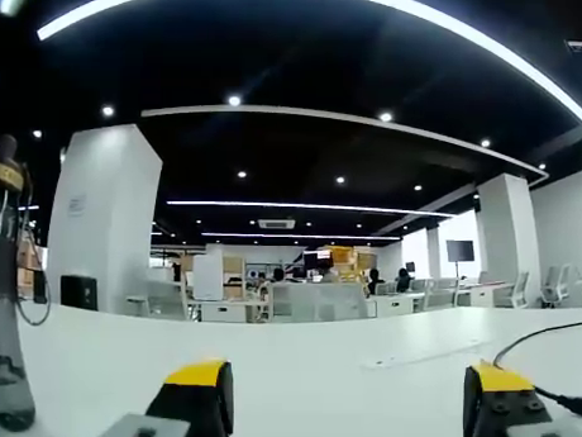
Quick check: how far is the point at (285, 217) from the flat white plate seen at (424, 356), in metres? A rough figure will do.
5.26m.
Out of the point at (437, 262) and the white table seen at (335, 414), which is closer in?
The white table seen at (335, 414).
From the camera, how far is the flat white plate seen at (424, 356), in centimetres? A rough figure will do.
39cm.
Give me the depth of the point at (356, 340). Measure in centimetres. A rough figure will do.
60cm.
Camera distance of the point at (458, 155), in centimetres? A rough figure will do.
346cm.
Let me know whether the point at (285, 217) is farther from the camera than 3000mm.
Yes.
